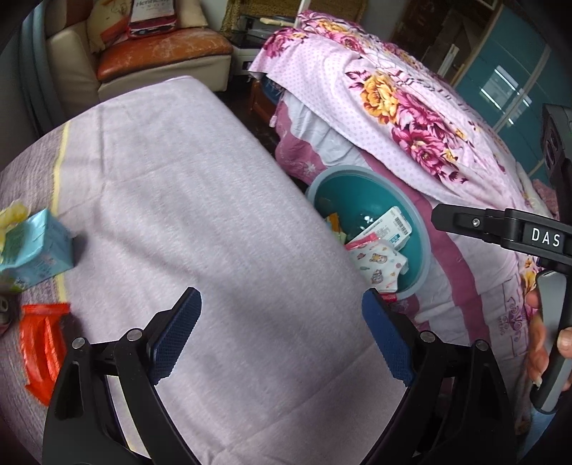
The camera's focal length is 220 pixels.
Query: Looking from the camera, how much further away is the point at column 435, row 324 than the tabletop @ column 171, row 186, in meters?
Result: 0.21 meters
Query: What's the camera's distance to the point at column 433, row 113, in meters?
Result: 0.33 meters
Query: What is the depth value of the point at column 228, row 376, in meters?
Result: 0.13 meters
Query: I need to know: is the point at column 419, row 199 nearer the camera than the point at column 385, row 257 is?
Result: no
